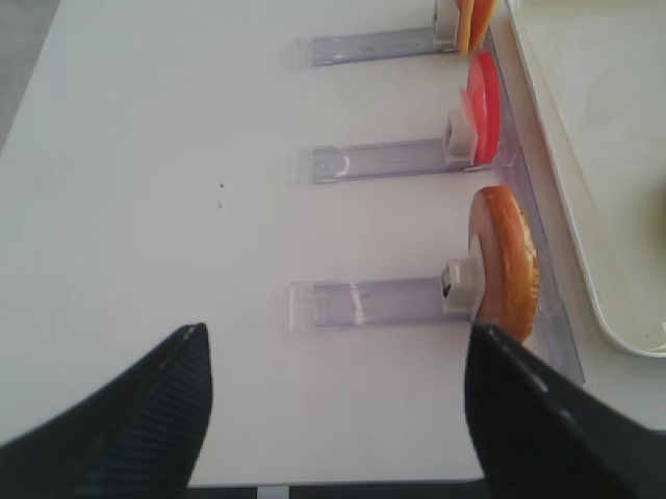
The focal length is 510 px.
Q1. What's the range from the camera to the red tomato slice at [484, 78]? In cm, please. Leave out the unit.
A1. 35.0

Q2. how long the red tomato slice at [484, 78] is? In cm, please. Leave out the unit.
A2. 7.8

